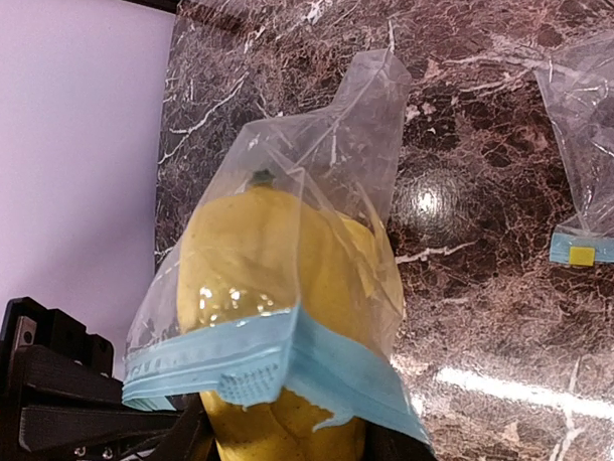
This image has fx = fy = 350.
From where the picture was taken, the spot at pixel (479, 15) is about 18 cm away.
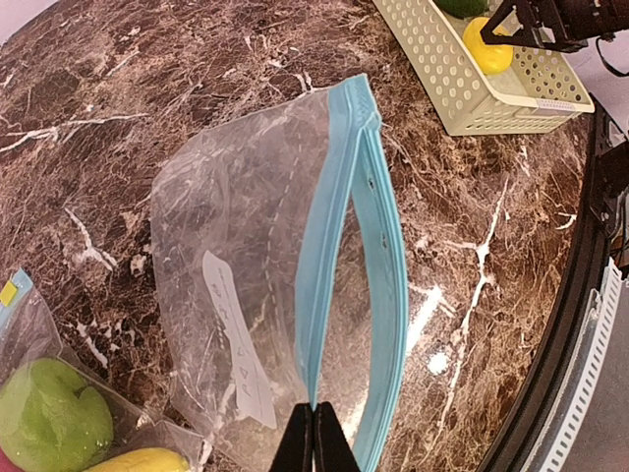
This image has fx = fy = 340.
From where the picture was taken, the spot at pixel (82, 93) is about 25 cm away.
